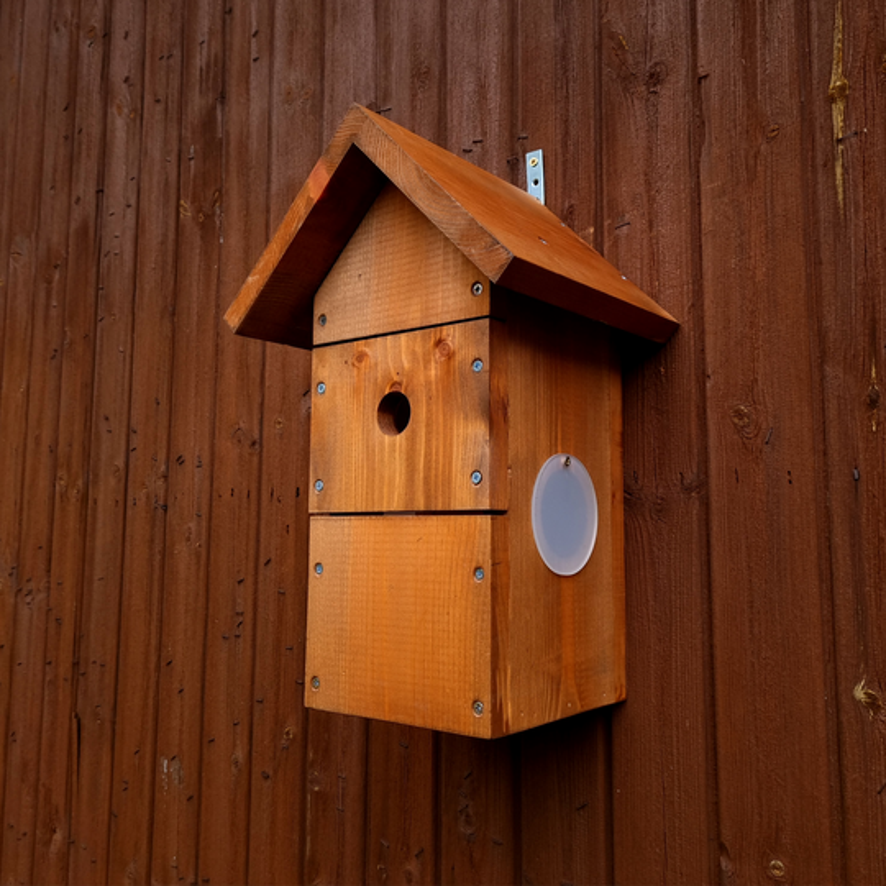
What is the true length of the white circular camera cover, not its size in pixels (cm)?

8.7 cm

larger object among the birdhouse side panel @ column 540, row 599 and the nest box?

The nest box

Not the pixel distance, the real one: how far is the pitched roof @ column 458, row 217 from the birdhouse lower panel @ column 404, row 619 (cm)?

27.6 cm

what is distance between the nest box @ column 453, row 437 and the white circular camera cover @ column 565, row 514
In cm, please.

11.1 cm

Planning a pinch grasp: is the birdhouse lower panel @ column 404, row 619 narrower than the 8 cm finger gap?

No

